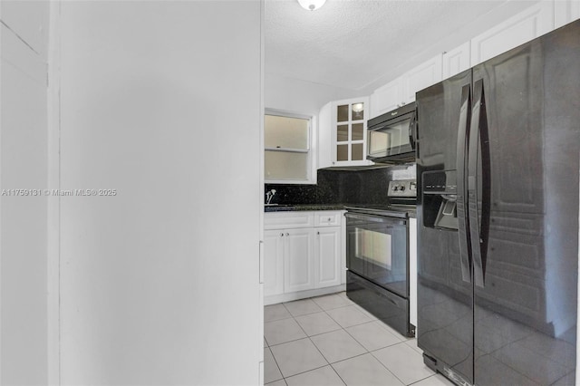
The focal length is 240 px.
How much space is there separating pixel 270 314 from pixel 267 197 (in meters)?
1.31

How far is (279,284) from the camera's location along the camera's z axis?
2502mm

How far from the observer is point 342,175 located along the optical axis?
11.3 ft

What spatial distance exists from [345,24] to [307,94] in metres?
1.15

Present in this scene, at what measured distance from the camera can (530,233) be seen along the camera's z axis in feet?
3.41

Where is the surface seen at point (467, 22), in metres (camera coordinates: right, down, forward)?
(1.50, -1.44, 2.07)

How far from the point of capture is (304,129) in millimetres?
3334

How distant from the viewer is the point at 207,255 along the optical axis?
0.70 metres

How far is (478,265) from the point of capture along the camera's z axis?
1222 mm

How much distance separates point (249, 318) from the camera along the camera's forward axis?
0.74m

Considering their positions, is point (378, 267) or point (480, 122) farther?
point (378, 267)

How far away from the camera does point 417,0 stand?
184cm

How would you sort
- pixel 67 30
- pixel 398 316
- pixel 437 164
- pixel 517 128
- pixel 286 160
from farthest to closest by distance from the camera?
pixel 286 160, pixel 398 316, pixel 437 164, pixel 517 128, pixel 67 30

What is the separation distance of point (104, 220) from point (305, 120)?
2.99 metres

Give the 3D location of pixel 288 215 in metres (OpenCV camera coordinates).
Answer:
(-0.01, 0.23, 2.56)

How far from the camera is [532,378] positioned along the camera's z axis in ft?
3.47

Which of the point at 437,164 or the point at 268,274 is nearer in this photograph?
the point at 437,164

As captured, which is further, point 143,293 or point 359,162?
point 359,162

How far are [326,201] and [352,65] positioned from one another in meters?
1.68

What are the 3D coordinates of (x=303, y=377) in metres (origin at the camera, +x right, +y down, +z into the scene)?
(0.08, 1.12, 1.48)

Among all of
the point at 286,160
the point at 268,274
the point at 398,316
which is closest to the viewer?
the point at 398,316

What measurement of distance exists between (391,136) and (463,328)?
160 centimetres

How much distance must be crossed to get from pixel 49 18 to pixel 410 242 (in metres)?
2.09
